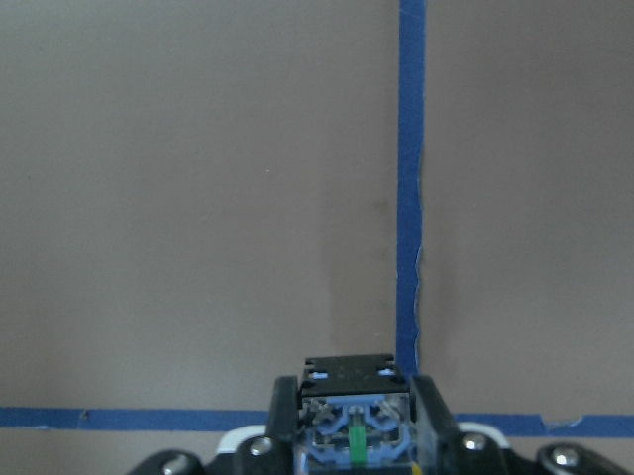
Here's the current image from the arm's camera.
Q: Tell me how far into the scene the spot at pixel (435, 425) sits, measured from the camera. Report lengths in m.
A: 0.123 m
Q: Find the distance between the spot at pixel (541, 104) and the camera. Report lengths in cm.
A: 17.3 cm
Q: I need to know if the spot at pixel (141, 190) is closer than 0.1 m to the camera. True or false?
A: false
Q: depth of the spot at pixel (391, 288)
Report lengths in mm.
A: 185 mm
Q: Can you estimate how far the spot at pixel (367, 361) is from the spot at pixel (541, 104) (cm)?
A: 11.7 cm
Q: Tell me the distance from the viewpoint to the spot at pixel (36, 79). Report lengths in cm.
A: 18.7 cm
